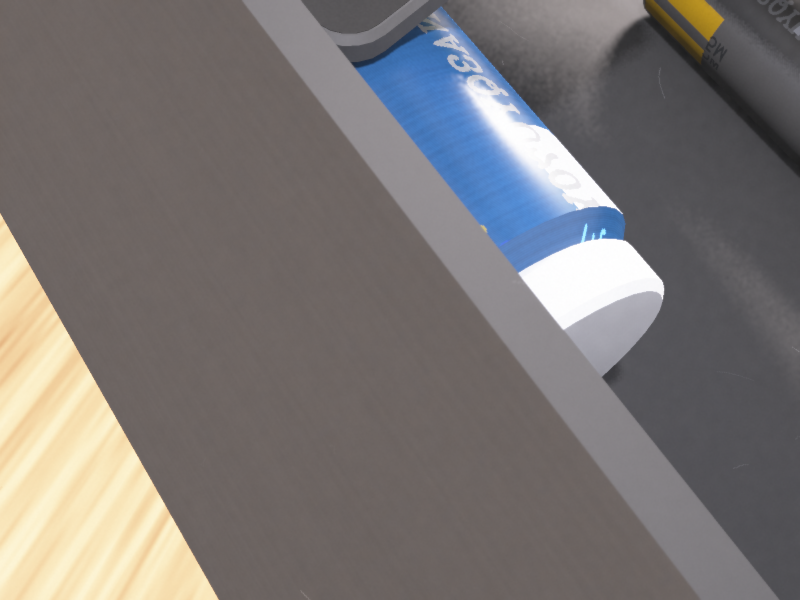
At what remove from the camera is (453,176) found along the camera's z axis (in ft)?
0.675

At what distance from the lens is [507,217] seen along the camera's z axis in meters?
0.202

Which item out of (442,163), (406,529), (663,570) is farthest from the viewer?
(442,163)

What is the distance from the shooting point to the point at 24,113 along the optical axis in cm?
22.5

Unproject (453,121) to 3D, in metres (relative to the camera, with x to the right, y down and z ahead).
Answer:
(0.011, -0.038, 0.213)

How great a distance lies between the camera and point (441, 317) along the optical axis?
132 mm

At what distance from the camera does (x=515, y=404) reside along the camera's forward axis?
12.5 centimetres

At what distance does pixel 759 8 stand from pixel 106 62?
294 mm

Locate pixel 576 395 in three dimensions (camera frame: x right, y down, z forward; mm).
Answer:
(22, 12, 122)

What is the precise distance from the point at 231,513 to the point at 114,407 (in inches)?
1.97

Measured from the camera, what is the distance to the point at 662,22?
43.0 cm

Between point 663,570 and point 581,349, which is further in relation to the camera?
point 581,349

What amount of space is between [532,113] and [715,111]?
0.700 feet

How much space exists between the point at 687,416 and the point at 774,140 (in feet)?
0.537

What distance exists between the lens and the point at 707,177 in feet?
1.258

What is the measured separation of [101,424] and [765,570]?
0.180 m

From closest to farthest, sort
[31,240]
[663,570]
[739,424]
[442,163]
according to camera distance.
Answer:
1. [663,570]
2. [442,163]
3. [31,240]
4. [739,424]

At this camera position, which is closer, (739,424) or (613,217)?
(613,217)

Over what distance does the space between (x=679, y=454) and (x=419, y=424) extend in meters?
0.168

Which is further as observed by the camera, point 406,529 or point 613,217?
point 613,217

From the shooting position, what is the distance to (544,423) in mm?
122

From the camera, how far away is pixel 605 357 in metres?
0.240

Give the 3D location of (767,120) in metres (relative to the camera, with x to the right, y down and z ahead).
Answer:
(0.148, -0.072, 0.402)
